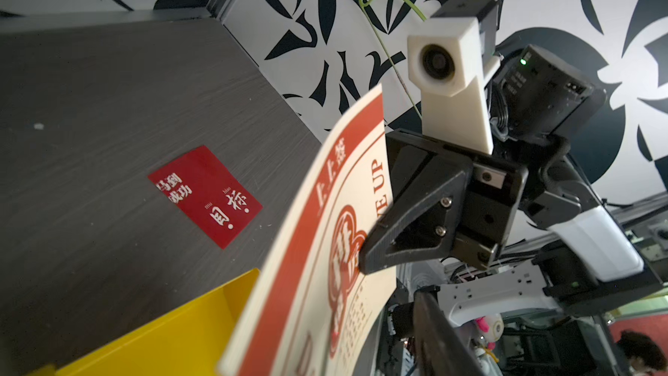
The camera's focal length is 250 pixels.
the red card at pixel (196, 182) side relative to gripper (left/right)	left
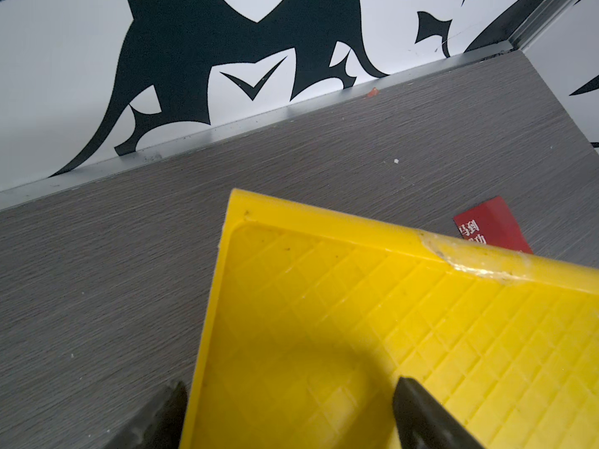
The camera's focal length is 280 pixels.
the red card at pixel (486, 224) side relative to gripper (left/right)	right
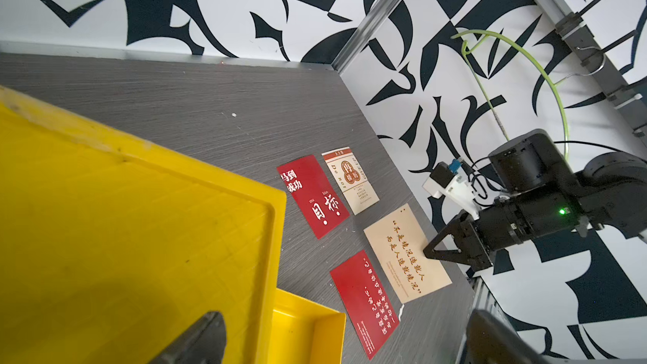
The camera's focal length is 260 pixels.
the red card at pixel (371, 313) side relative to gripper (left/right)	right
